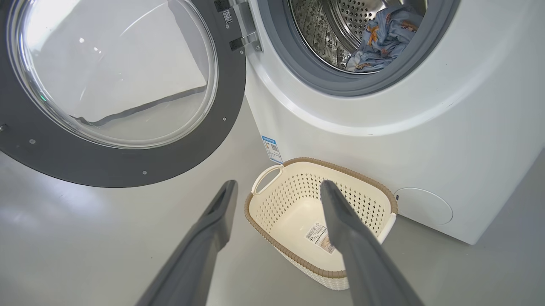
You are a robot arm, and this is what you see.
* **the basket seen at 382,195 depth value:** 394 millimeters.
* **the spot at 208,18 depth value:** 376 millimeters.
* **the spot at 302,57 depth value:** 433 millimeters.
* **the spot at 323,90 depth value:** 411 millimeters.
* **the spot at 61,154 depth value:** 333 millimeters.
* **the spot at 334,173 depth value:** 475 millimeters.
